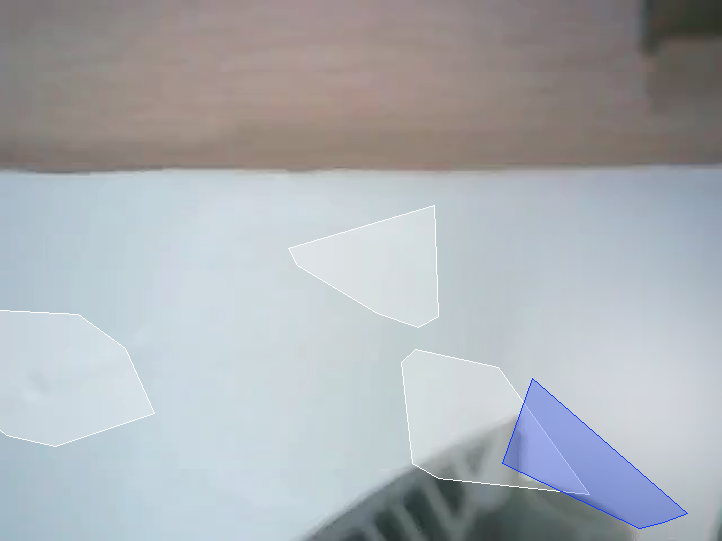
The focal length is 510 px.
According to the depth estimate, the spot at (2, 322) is 0.147 metres from the camera.
